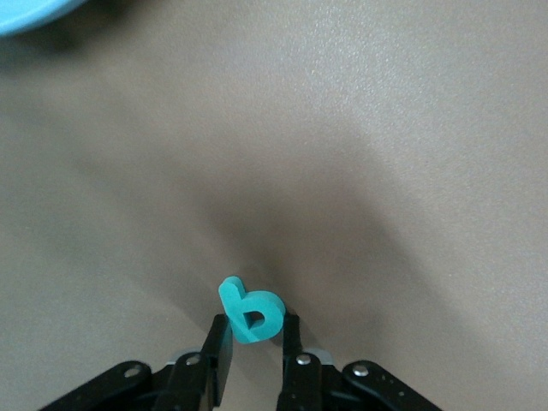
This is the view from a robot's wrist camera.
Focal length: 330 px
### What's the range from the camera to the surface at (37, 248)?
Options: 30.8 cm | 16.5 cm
16.5 cm

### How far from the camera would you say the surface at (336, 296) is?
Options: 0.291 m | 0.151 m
0.151 m

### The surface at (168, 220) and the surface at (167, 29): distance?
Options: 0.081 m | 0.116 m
0.081 m

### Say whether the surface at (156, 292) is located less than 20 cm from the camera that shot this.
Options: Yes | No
Yes

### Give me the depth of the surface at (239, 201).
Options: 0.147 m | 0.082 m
0.147 m

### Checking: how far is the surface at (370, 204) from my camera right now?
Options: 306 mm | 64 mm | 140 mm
140 mm

